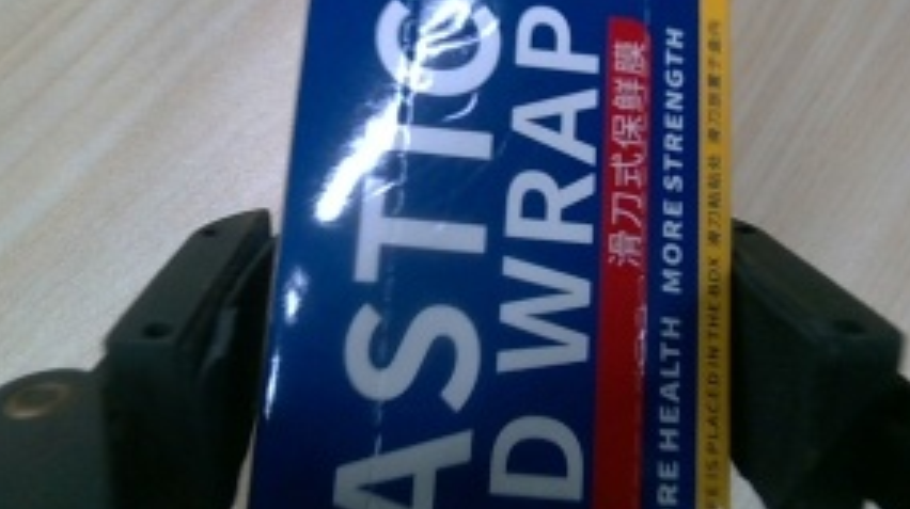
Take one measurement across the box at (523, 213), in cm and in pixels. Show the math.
Physical size ≈ 4.7 cm
Endpoints: (287, 211), (729, 216)
Size in pixels = √((729 - 287)² + (216 - 211)²) = 442 px
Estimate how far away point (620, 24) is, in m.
0.075
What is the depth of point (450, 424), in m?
0.065
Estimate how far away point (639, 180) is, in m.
0.073
